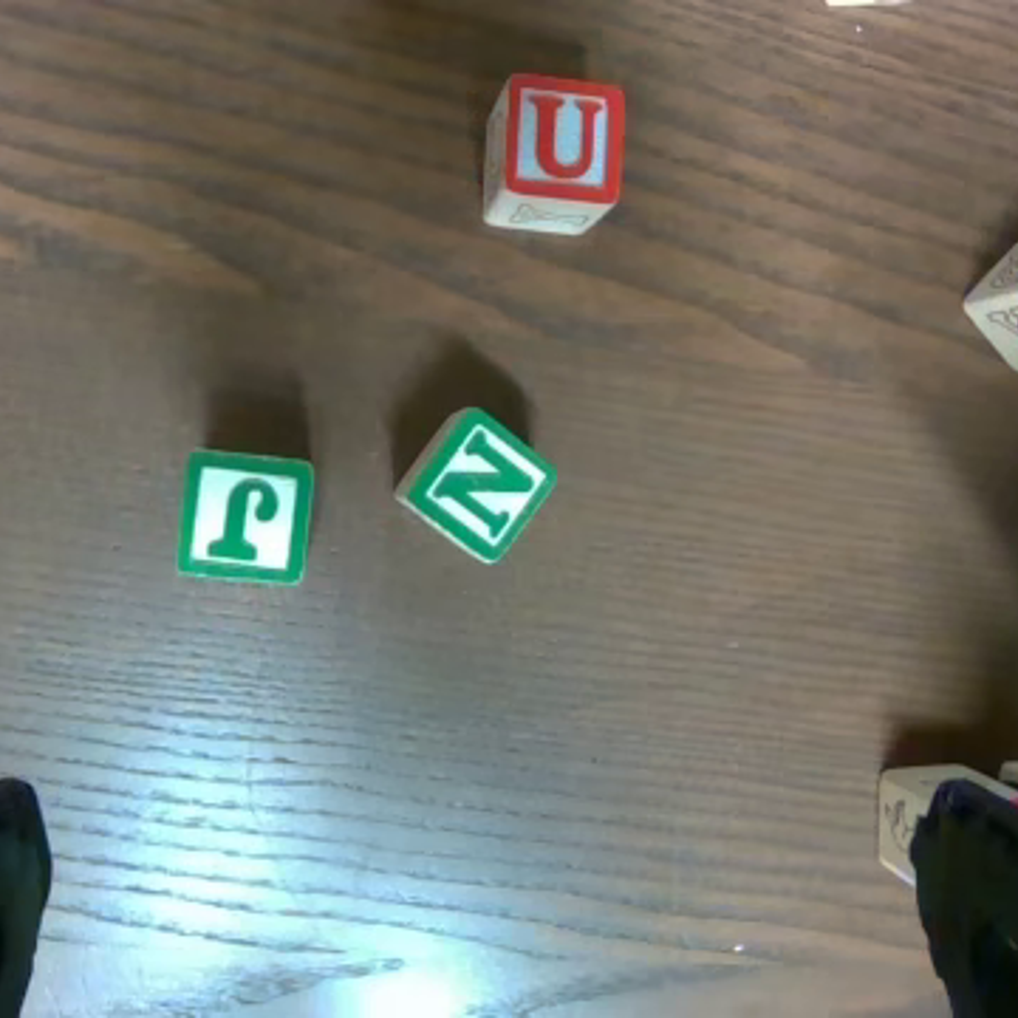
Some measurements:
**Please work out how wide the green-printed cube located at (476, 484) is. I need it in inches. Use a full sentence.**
To grasp the green-printed cube located at (476, 484), the gripper must open about 1.2 inches.

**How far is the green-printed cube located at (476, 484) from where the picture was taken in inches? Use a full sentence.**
From where the picture was taken, the green-printed cube located at (476, 484) is about 9.0 inches away.

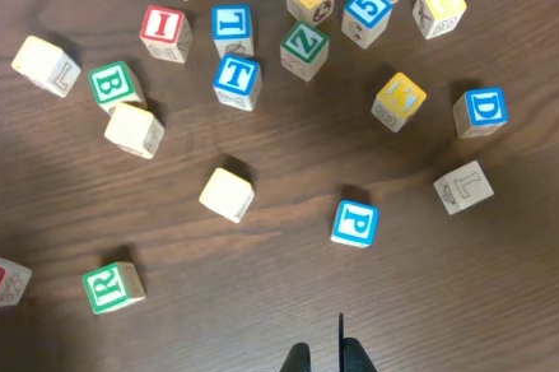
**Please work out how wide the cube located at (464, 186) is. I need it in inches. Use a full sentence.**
To grasp the cube located at (464, 186), the gripper must open about 1.5 inches.

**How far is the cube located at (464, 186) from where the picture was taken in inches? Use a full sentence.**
From where the picture was taken, the cube located at (464, 186) is about 12.8 inches away.

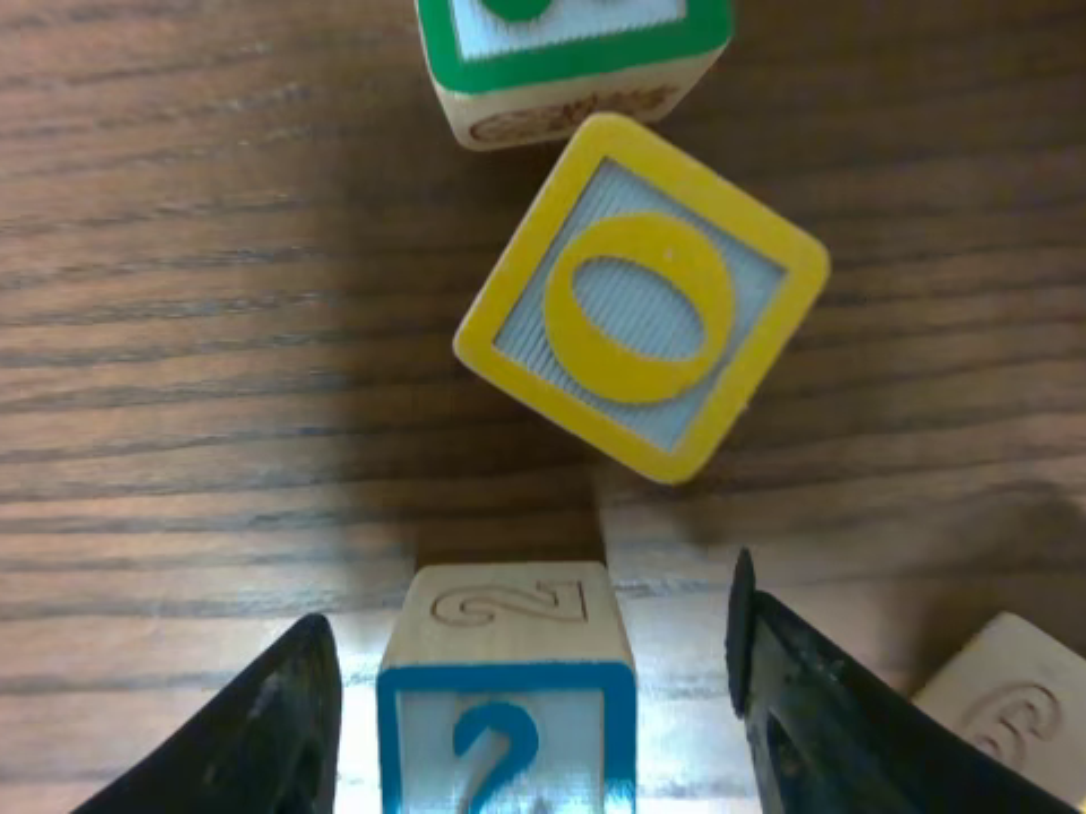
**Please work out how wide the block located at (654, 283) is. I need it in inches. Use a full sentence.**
To grasp the block located at (654, 283), the gripper must open about 1.1 inches.

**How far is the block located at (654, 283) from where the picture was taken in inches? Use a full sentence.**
From where the picture was taken, the block located at (654, 283) is about 2.9 inches away.

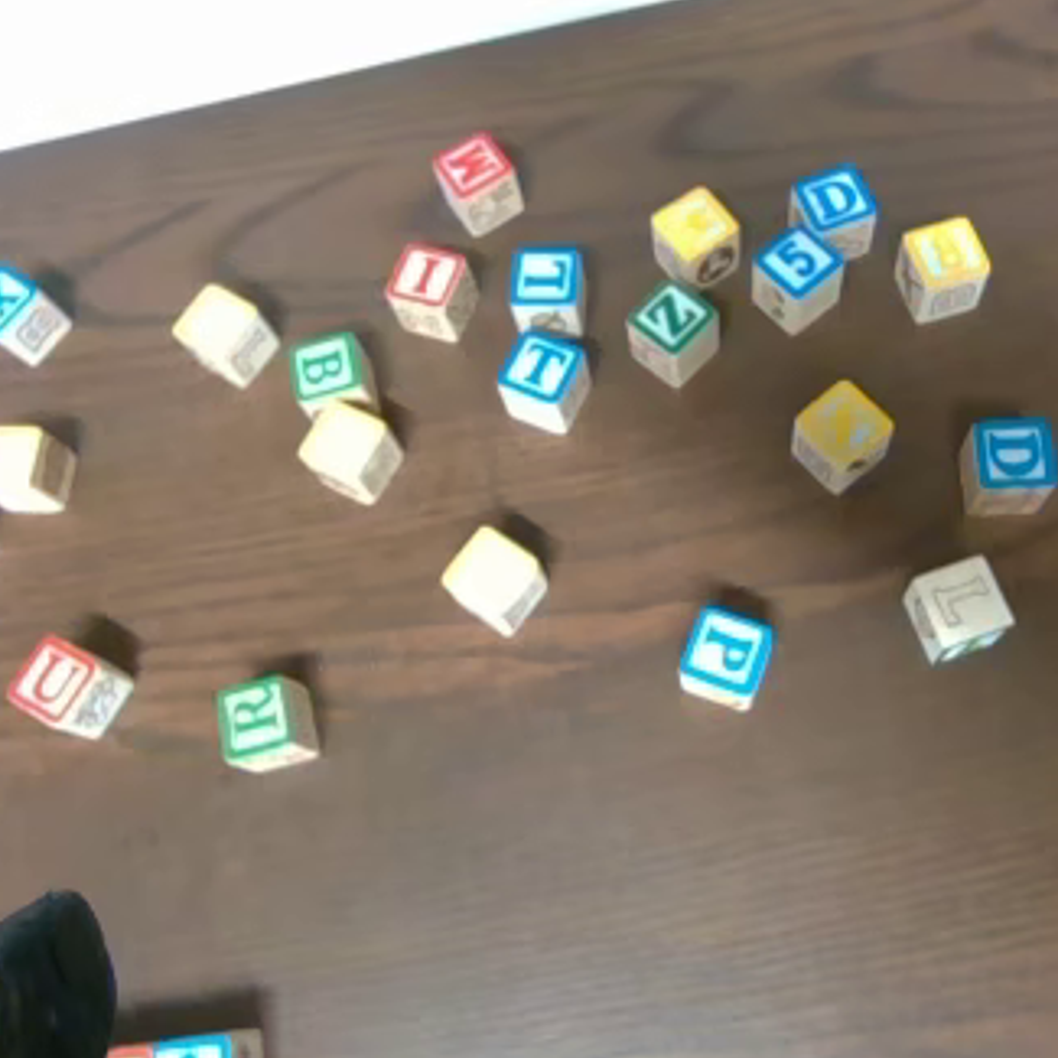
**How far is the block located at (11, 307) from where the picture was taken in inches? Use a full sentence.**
From where the picture was taken, the block located at (11, 307) is about 19.8 inches away.

